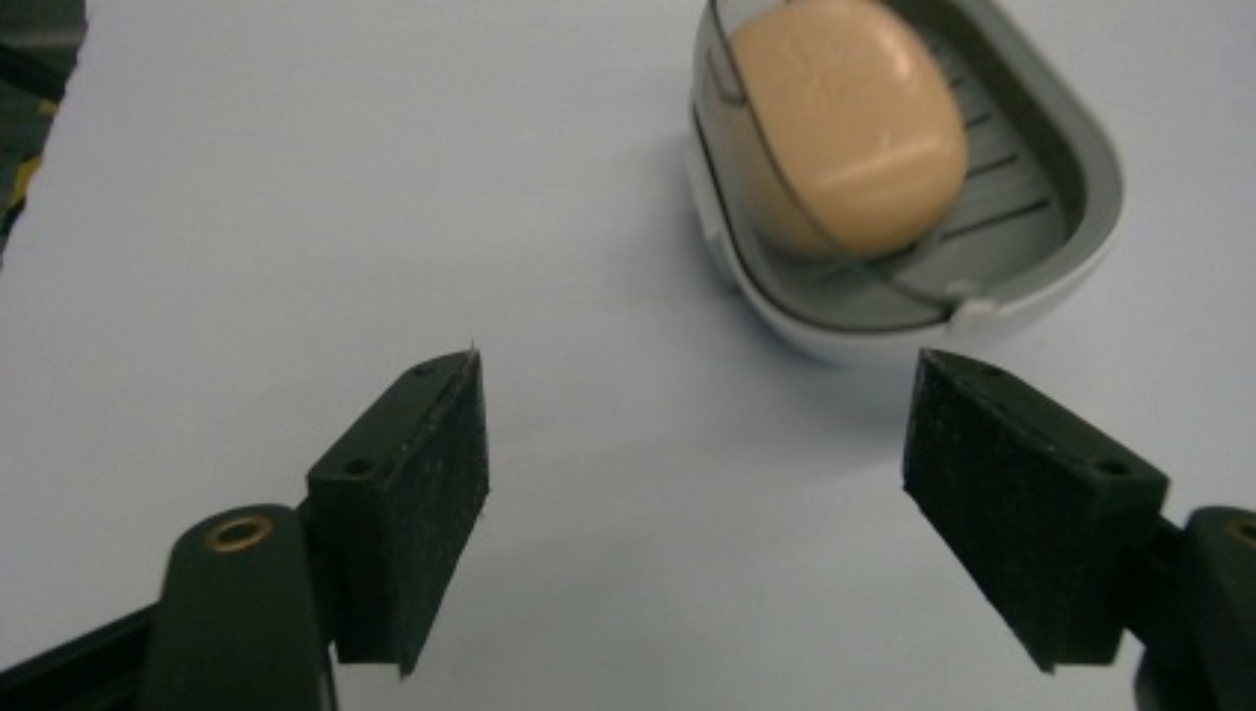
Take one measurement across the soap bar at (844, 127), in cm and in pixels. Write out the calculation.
Actual size ≈ 5.1 cm
Edges: (760, 135), (958, 118)
Size in pixels = sqrt((958 - 760)^2 + (135 - 118)^2) = 199 px
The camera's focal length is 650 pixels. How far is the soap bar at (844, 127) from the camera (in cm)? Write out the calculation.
Distance from the camera = focal length * actual size / size in pixels = 650 * 5.1 / 199 = 16.7 cm
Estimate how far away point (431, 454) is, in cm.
7.7
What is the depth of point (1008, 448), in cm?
7.8
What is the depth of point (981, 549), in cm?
8.4
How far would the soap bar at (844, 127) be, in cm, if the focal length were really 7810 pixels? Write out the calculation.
Distance from the camera = focal length * actual size / size in pixels = 7810 * 5.1 / 199 = 200.2 cm
